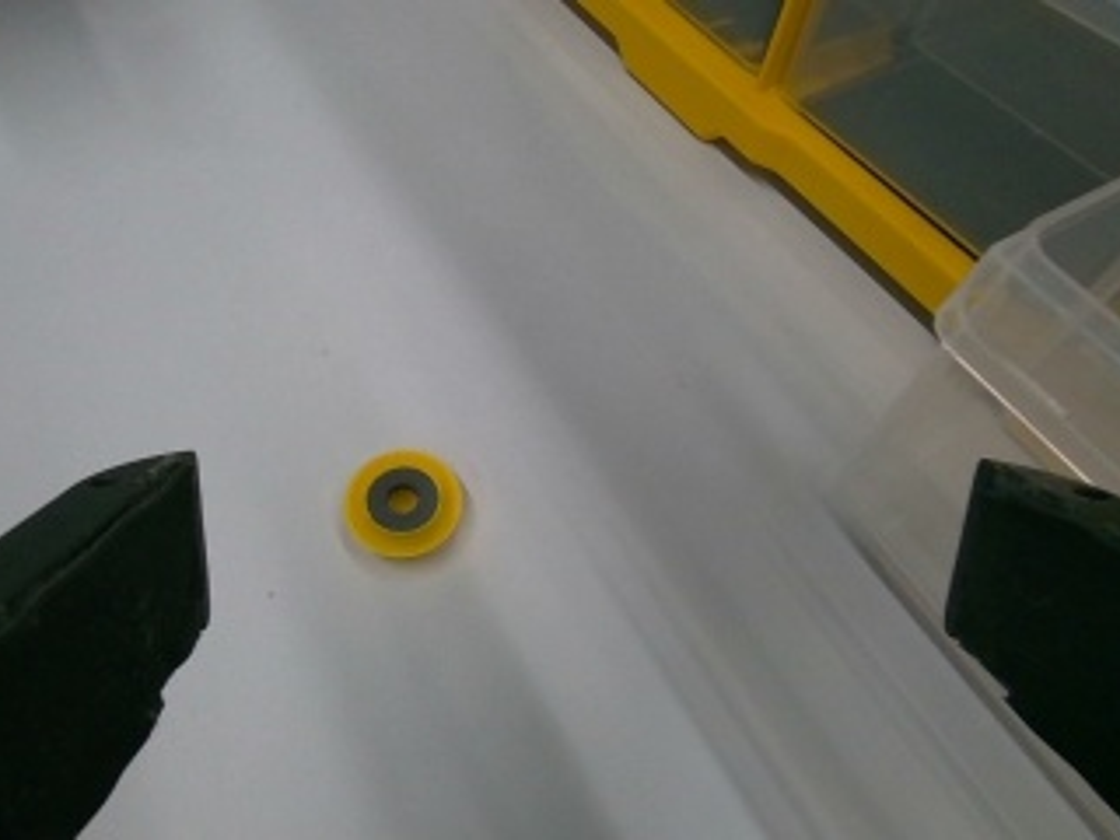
Q1. Hey, how wide's the small yellow disc? I need it in metres. Digits only.
A1. 0.029

Q2. Camera-to-small yellow disc range? I need it in metres. Digits only.
A2. 0.196

